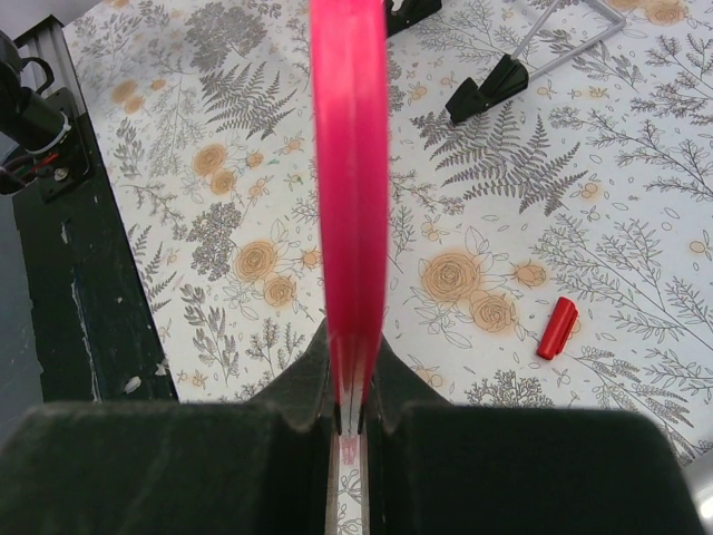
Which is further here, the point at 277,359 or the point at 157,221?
the point at 157,221

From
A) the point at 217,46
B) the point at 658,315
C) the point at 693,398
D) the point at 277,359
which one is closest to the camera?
the point at 693,398

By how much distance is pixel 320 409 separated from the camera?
7.5 cm

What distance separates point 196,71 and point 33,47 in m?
0.38

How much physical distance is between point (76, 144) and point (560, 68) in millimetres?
551

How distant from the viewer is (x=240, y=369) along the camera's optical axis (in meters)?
0.35

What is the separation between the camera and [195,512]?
0.03 metres

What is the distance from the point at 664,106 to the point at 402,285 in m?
0.25

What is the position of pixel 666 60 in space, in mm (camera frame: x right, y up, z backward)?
(251, 172, -351)

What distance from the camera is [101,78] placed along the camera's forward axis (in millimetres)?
594

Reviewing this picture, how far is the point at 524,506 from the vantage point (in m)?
0.03

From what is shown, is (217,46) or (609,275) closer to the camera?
(609,275)

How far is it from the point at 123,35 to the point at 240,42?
225 millimetres

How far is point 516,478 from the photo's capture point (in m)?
0.03

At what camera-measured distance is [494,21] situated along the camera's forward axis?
424mm

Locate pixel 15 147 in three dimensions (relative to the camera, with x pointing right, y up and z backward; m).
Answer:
(-0.464, 0.170, -0.587)

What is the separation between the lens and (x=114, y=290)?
0.42 metres

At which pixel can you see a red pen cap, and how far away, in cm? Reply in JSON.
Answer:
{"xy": [556, 329], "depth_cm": 28.3}
